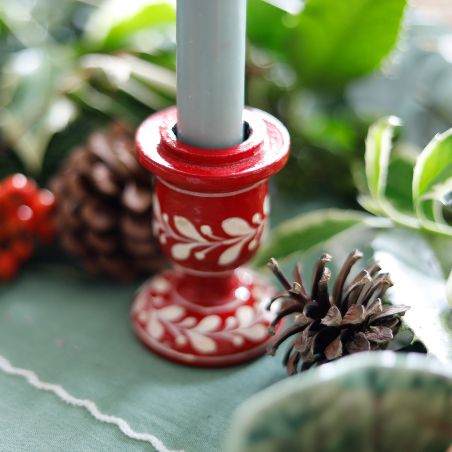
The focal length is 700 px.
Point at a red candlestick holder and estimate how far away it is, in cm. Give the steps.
Location: (207, 242)
Opposite edges: (200, 365), (245, 109)
Size in pixels = sqrt((245 - 200)^2 + (365 - 109)^2) = 260 px
Actual size: about 8.8 cm
Depth = focal length * actual size / size in pixels = 700 * 8.8 / 260 = 23.7 cm
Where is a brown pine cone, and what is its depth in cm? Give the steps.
Location: (107, 207)
Opposite edges: (92, 134), (122, 279)
Size in pixels = sqrt((122 - 92)^2 + (279 - 134)^2) = 148 px
Actual size: about 5.7 cm
Depth = focal length * actual size / size in pixels = 700 * 5.7 / 148 = 27.0 cm
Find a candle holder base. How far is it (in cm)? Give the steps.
Location: (205, 320)
Opposite edges: (131, 313), (271, 319)
Size in pixels = sqrt((271 - 131)^2 + (319 - 313)^2) = 140 px
Actual size: about 5.0 cm
Depth = focal length * actual size / size in pixels = 700 * 5.0 / 140 = 25.0 cm
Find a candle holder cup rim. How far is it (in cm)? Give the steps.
Location: (212, 160)
Opposite edges: (138, 152), (287, 153)
Size in pixels = sqrt((287 - 138)^2 + (153 - 152)^2) = 149 px
Actual size: about 4.7 cm
Depth = focal length * actual size / size in pixels = 700 * 4.7 / 149 = 22.1 cm
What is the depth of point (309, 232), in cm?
25.4
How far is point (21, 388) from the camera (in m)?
0.229
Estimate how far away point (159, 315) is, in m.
0.250
